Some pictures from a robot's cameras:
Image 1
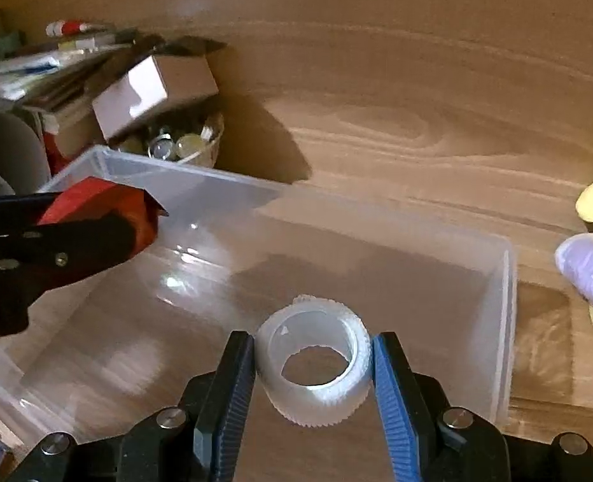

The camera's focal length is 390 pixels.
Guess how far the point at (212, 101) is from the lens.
Its depth is about 0.306 m.
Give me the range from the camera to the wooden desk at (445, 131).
Depth: 0.262 m.
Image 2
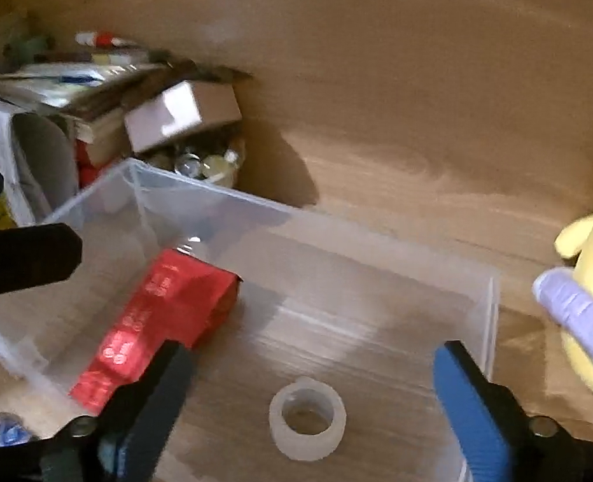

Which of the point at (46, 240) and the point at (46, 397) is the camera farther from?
It's the point at (46, 397).
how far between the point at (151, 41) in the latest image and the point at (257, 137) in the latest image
It comes to 0.145 m.
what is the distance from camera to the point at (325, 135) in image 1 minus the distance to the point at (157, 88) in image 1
0.060 m behind.
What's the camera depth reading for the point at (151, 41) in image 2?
I'd say 0.326 m.
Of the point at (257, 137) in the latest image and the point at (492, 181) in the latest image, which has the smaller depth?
The point at (492, 181) in the latest image is nearer the lens.
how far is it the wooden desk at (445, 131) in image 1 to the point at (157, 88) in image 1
About 0.203 m, straight-line.
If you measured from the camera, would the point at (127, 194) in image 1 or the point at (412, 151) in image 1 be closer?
The point at (127, 194) in image 1, by the look of it.
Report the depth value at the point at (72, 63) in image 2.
The point at (72, 63) in image 2 sits about 0.272 m away.
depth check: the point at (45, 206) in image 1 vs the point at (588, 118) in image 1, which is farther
The more distant is the point at (588, 118) in image 1.
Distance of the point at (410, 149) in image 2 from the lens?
Close to 0.304 m.
